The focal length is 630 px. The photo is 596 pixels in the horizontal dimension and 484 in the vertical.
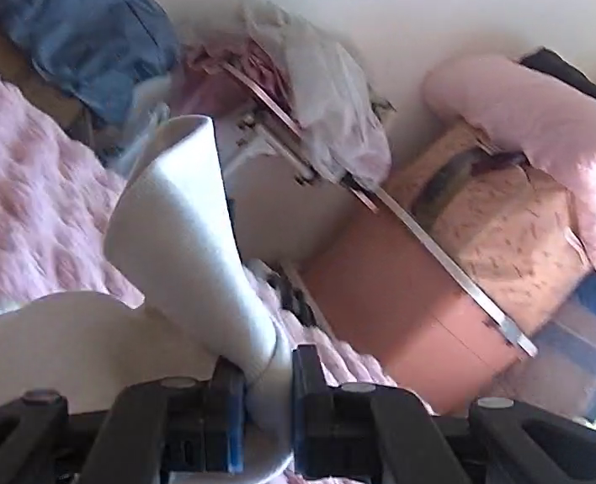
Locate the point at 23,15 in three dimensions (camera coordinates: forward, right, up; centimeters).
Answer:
(126.7, -62.3, 50.7)

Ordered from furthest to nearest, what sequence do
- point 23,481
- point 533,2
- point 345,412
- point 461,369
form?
point 533,2
point 461,369
point 345,412
point 23,481

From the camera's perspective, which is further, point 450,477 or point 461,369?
point 461,369

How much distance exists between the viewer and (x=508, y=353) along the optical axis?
1640 mm

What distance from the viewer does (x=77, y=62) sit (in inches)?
53.71

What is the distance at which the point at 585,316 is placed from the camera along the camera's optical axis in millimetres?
1654

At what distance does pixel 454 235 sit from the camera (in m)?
1.546

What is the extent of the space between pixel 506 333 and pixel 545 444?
1569 mm

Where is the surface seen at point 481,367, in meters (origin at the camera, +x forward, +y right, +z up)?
(1.649, 0.501, -0.345)

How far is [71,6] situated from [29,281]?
3.425 feet

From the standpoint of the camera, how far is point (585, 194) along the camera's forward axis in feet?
4.538

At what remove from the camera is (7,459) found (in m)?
0.073

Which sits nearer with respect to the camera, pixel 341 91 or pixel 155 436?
pixel 155 436

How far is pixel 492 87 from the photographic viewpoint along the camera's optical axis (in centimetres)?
165.7

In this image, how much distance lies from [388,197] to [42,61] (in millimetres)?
998

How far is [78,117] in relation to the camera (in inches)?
57.12

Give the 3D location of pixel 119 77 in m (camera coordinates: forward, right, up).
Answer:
(1.431, -0.428, 0.392)

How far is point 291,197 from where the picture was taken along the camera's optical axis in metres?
1.832

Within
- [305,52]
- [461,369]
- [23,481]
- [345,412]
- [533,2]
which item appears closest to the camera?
[23,481]

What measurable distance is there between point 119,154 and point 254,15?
1.584 ft

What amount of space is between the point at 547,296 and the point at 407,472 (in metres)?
1.636

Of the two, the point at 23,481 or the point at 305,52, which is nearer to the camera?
the point at 23,481

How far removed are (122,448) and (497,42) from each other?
6.686ft
